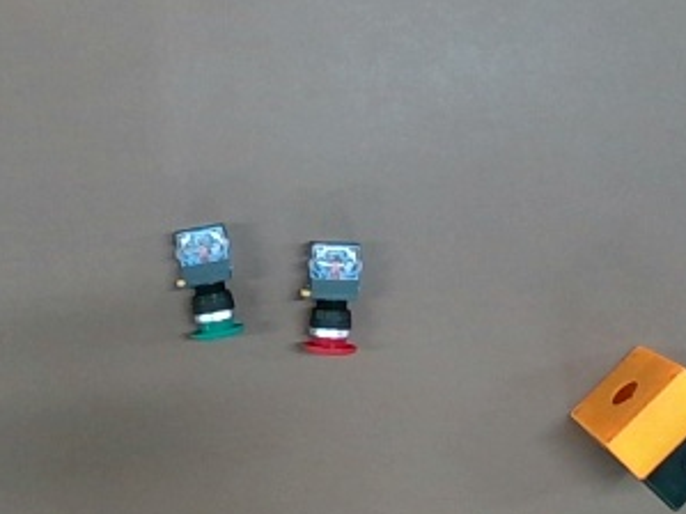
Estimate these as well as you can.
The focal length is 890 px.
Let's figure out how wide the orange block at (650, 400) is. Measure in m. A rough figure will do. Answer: 0.07 m
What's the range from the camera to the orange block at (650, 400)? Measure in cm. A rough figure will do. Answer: 57 cm
